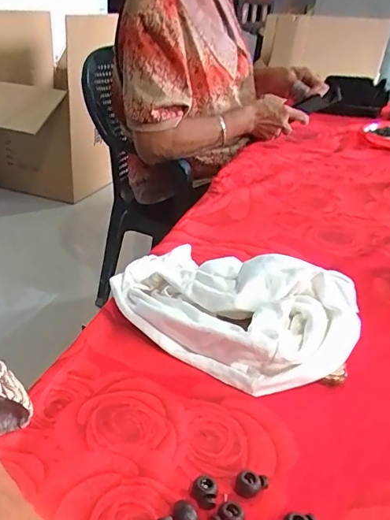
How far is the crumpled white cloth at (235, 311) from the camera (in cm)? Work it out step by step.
Edges: (113, 277), (350, 355)
Actual span: about 22.9 cm
Apparent span = sqrt((350 - 113)^2 + (355 - 277)^2) = 250 px
Focal length: about 450 px
Depth = focal length * actual span / apparent span = 450 * 22.9 / 250 = 41.2 cm
